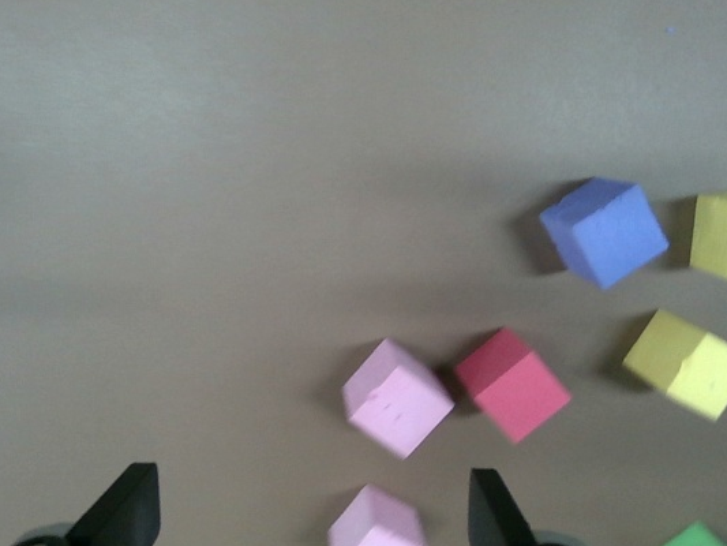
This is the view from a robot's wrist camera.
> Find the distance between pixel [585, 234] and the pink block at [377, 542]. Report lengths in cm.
My estimate is 31.4 cm.
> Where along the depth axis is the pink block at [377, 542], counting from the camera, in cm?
The pink block at [377, 542] sits about 45.7 cm away.
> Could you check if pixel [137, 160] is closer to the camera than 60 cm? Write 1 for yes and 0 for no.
1
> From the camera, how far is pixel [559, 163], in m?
Roughly 0.455 m.
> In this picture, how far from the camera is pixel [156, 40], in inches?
Its depth is about 15.7 in.
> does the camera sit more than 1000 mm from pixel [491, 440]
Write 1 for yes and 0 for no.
0
